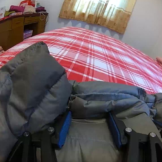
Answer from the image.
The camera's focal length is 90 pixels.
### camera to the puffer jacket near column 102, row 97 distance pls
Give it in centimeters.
11.1 centimeters

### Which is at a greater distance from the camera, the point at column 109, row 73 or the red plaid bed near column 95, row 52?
the red plaid bed near column 95, row 52

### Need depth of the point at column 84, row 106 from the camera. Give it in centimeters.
10.1 centimeters

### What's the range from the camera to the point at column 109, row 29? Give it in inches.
63.2 inches

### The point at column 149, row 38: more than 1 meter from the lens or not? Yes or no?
yes

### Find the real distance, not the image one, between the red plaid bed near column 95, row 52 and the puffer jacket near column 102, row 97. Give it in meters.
0.254 meters

